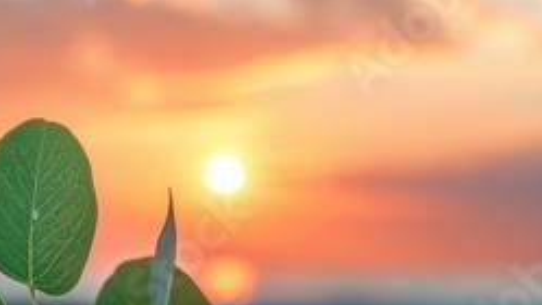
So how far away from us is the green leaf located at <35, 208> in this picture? about 28.0 inches
